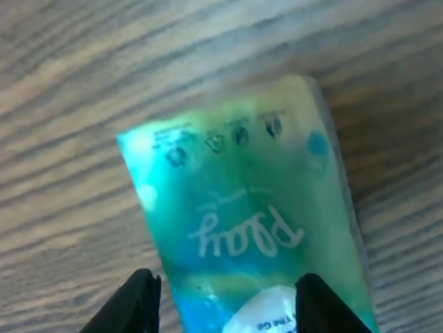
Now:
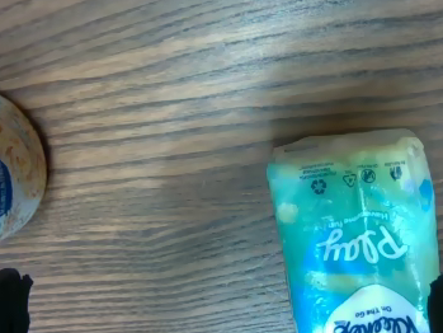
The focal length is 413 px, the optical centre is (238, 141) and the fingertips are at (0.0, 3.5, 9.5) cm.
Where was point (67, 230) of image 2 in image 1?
out of view
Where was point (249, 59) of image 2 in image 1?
[142, 64]
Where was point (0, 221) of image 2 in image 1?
out of view
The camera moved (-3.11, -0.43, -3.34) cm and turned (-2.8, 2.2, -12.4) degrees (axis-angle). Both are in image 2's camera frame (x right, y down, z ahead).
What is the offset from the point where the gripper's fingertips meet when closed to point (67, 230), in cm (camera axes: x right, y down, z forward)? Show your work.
Match in image 1: out of view, so can't triangulate
Depth by eye ≈ 17.9 cm
Right of the camera = (x - centre x) · depth / focal length = (67 - 238) · 17.9 / 413 = -7.4 cm
Down from the camera = (y - centre y) · depth / focal length = (230 - 141) · 17.9 / 413 = 3.9 cm
From the fingertips = (right, down, depth) - fingertips = (-7.4, 3.9, 17.9) - (0.0, 3.5, 9.5) = (-7.4, 0.4, 8.4) cm
Between the fingers? no
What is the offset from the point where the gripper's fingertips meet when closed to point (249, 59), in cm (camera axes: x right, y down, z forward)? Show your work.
Match in image 1: (142, 64)
Lens distortion: small
With the camera's turn undone = (142, 64) rotated by (2.8, -2.2, 12.4) degrees = (145, 21)
Parallax in x = 145 - 249 = -104 px
Pixels from centre = 145 - 238 = -93 px
Depth = (focal length · move right - pixels from centre · move ahead) / parallax = (413 · (-3.11) - (-93) · (-3.34)) / (-104) = (-1284.43 - 310.62) / (-104) = -1595.05 / (-104) = 15.3 cm
Right of the camera = (x - centre x) · depth / focal length = (249 - 238) · 15.3 / 413 = 0.4 cm
Down from the camera = (y - centre y) · depth / focal length = (59 - 141) · 15.3 / 413 = -3.0 cm
From the fingertips = (right, down, depth) - fingertips = (0.4, -3.0, 15.3) - (0.0, 3.5, 9.5) = (0.4, -6.5, 5.8) cm
Between the fingers? no
